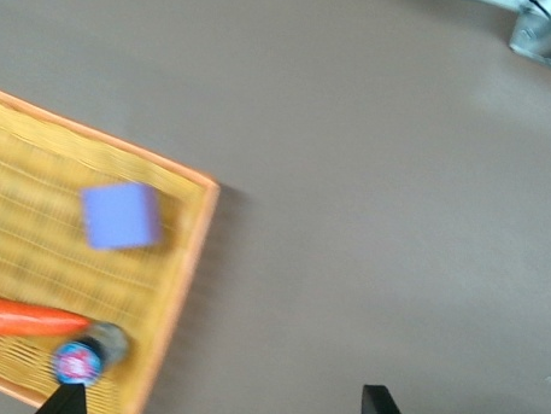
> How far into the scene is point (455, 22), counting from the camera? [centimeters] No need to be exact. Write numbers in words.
fifty-four centimetres
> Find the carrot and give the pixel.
(15, 315)
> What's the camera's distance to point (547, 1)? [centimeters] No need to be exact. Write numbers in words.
fifty-two centimetres
